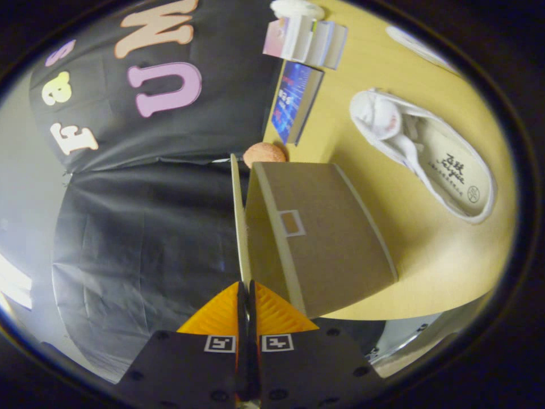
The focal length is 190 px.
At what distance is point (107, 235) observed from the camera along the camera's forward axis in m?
0.60

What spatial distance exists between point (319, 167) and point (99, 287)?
3.199 ft

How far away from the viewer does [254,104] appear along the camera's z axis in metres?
0.75

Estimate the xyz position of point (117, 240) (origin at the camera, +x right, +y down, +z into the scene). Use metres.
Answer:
(-0.691, 0.180, 0.613)

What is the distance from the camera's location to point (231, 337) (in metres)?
0.06

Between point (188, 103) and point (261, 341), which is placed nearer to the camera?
point (261, 341)

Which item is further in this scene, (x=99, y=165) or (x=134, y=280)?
(x=99, y=165)

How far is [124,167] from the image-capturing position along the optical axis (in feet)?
2.62

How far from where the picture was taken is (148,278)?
58.1 centimetres

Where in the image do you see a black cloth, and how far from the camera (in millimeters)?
(135,227), 674 millimeters

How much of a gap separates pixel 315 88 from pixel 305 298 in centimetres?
46.6

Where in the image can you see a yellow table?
(437, 255)

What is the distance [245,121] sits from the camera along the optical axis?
81.8 cm

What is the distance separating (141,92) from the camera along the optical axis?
0.50 metres

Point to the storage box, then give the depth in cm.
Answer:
(318,238), 21.2 cm

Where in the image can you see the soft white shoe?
(426,153)

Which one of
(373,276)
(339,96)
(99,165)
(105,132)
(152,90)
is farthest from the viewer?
(99,165)

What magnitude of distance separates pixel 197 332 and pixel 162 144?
0.99 metres

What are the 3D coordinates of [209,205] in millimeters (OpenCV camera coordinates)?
(-297, 3, 850)

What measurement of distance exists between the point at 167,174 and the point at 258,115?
57.4 cm

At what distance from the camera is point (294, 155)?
543 mm
